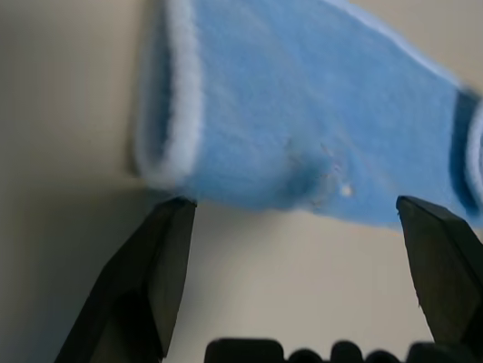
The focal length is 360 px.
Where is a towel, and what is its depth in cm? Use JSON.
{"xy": [283, 100], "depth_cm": 15.2}
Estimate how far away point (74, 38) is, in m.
0.120
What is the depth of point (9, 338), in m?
0.105
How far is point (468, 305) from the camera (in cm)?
7.6
